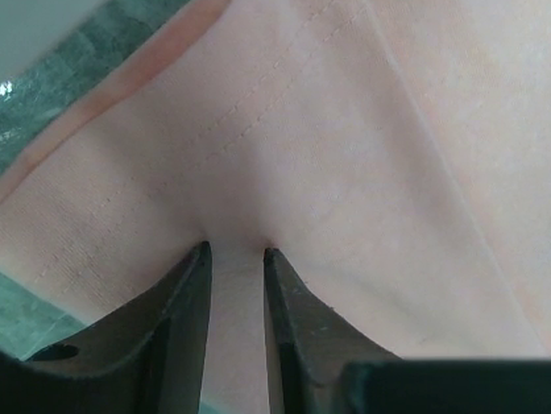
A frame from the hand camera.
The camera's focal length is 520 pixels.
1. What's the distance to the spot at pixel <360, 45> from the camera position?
About 0.139 m
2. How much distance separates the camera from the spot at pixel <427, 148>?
About 0.159 m
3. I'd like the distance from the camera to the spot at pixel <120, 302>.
About 0.150 m
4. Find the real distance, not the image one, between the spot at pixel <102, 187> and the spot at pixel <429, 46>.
About 0.098 m
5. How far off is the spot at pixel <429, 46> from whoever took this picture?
About 0.145 m
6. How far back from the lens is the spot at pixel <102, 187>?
About 0.136 m
